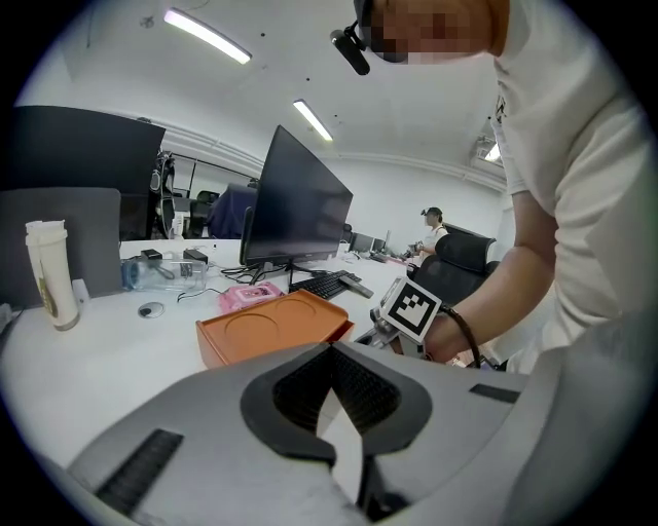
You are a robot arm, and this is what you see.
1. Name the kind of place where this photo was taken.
an office
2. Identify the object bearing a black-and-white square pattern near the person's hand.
a fiducial marker
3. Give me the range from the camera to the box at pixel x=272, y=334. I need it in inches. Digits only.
8.9
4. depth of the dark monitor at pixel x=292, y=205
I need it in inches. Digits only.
18.6
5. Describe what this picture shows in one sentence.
A fisheye view past a gripper's dark jaws shows a person in a white shirt reaching over a white desk with an orange container, a monitor, a keyboard and a cup, with another person in the background.
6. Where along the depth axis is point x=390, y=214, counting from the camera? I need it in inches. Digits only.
132.1
